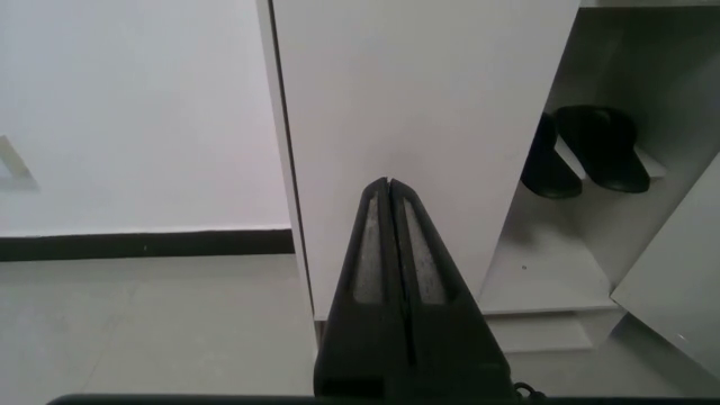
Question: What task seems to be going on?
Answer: Possibly reaching toward a shoe cabinet

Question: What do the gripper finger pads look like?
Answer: They have grey, slightly mottled inserts set into black fingers.

Question: Check if the black slippers at [595, 146] is closer to camera than the spot at [705, 218].
Answer: No

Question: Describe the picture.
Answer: A black two-fingered gripper points toward a white cabinet with dark slippers on an open shelf, next to a white wall with a black baseboard and a pale floor.

Question: the depth at the spot at [387, 140], in m?
Answer: ~0.337 metres

